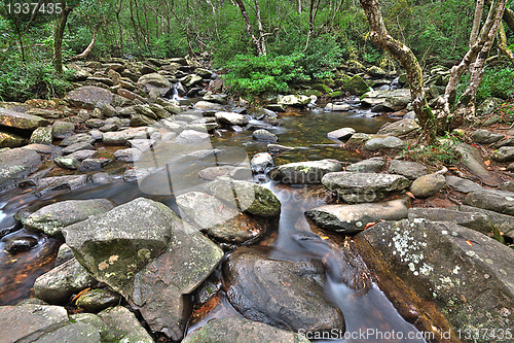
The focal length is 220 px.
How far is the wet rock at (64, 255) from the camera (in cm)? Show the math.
Edge pixels: (54, 265), (73, 255)
Actual size: about 26.6 cm
Size in pixels = sqrt((73 - 54)^2 + (265 - 255)^2) = 21 px
Distance from the camera = focal length * actual size / size in pixels = 220 * 26.6 / 21 = 278.7 cm
